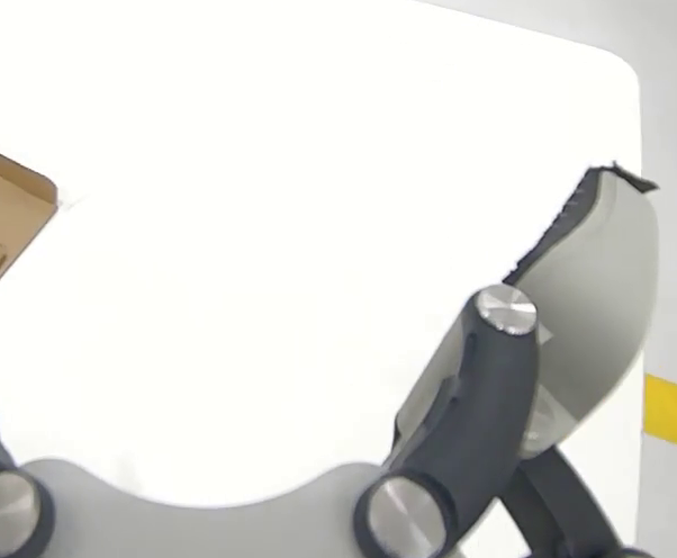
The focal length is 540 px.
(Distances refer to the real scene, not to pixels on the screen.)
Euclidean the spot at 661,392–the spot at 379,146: 33.2 inches
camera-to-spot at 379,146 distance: 15.2 inches
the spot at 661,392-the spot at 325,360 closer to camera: the spot at 325,360
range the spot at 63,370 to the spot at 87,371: 0.5 inches
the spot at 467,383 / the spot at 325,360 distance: 9.7 inches
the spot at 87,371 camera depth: 11.6 inches
